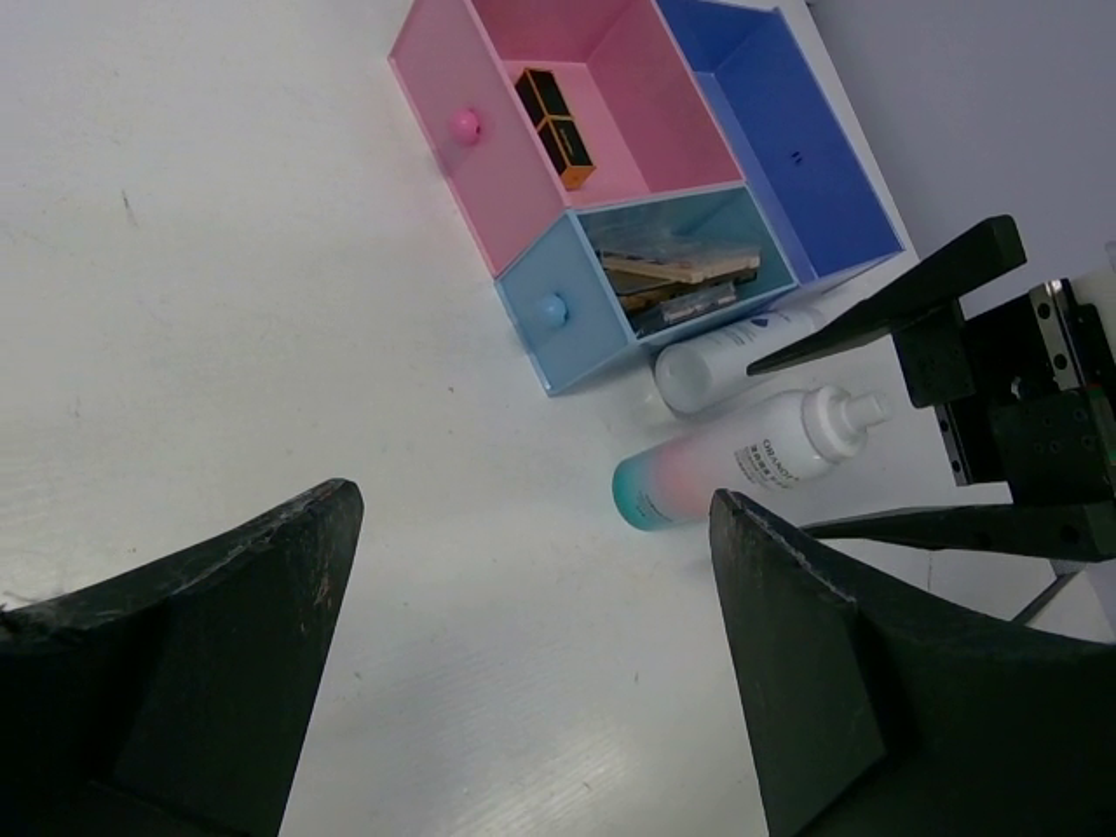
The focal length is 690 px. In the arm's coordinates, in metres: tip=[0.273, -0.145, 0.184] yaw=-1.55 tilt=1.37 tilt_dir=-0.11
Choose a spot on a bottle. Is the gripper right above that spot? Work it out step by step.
Bottle: at (773, 445)
Going straight down, the gripper lands at: (308, 614)
Gap right in the image ≈ 0.159 m
Gap up in the image ≈ 0.075 m
Image right, in the arm's axes = (cos(yaw), sin(yaw)) = (cos(-1.55), sin(-1.55)) = (0.021, -1.000)
Image up, in the arm's axes = (-sin(yaw), cos(yaw)) = (1.000, 0.021)
Move = gap right · image right + gap up · image up = 0.159 · (0.021, -1.000) + 0.075 · (1.000, 0.021) = (0.078, -0.157) m
Target = tip + move = (0.273, -0.145) + (0.078, -0.157) = (0.351, -0.302) m
Distance to move = √(0.078² + (-0.157)²) = 0.175 m
Lined up (within 0.02 m)? 0.175 ≥ 0.02, so no
